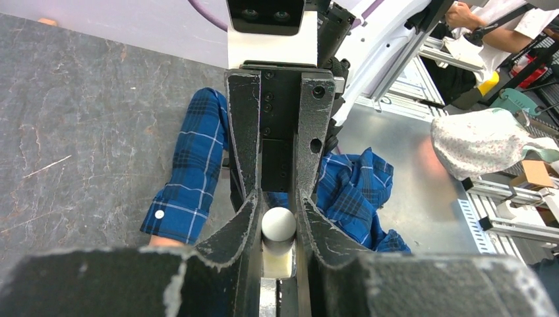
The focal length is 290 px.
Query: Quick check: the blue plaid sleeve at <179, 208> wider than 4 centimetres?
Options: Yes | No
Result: Yes
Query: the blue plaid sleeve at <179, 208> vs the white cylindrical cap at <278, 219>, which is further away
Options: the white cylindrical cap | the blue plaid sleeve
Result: the blue plaid sleeve
